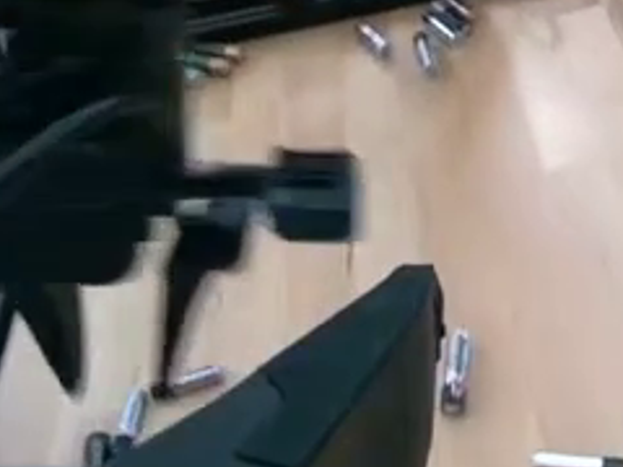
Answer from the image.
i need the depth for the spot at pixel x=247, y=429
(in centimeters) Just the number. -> 6.8
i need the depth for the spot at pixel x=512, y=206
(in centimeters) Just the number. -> 57.5
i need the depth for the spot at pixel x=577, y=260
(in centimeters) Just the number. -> 52.8
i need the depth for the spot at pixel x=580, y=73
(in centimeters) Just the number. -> 64.8
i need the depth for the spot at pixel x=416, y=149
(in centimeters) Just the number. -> 64.2
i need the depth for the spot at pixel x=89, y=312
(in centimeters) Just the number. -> 62.5
